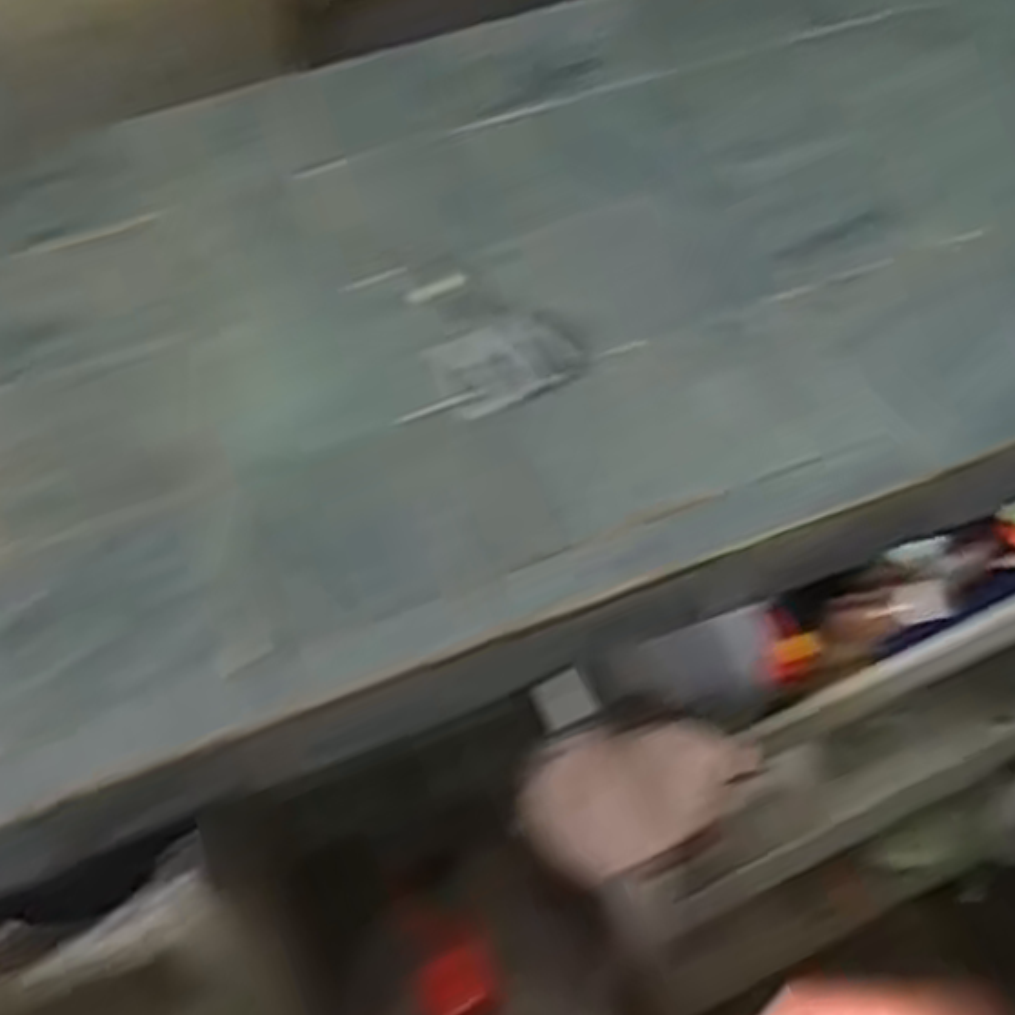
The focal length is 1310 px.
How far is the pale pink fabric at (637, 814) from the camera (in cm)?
94.9
